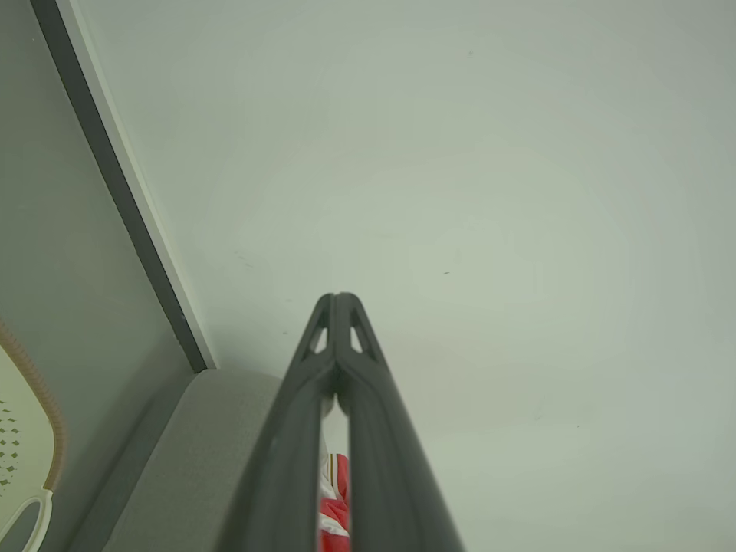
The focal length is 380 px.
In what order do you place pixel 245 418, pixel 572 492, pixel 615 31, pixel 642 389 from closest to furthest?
pixel 615 31 < pixel 245 418 < pixel 642 389 < pixel 572 492

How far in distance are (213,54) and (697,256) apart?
828 mm

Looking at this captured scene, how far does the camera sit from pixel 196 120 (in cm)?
55.0

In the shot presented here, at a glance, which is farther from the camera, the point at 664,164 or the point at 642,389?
the point at 642,389

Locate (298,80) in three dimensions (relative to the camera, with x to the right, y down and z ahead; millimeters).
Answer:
(-99, -283, 535)

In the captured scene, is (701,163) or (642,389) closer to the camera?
(701,163)

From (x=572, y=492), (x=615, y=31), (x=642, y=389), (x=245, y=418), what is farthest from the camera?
(x=572, y=492)

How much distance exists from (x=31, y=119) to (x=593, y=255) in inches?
36.55

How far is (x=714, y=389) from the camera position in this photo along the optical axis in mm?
777

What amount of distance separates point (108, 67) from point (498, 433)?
1043 mm

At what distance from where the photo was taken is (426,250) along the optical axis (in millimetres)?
686

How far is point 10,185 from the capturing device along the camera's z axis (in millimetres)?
455

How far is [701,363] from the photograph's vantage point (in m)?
0.757

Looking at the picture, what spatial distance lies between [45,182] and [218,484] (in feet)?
1.763

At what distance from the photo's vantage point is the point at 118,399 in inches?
25.12

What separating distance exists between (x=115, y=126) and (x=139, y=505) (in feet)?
1.931

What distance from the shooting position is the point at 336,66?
52.9cm

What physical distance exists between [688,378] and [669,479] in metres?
0.342

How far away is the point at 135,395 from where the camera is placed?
0.686 m

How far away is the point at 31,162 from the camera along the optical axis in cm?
48.8

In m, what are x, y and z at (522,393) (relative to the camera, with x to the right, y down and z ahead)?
(0.339, 0.258, 0.824)

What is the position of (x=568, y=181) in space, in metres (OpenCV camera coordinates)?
(0.326, -0.154, 0.629)

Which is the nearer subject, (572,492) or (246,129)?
(246,129)
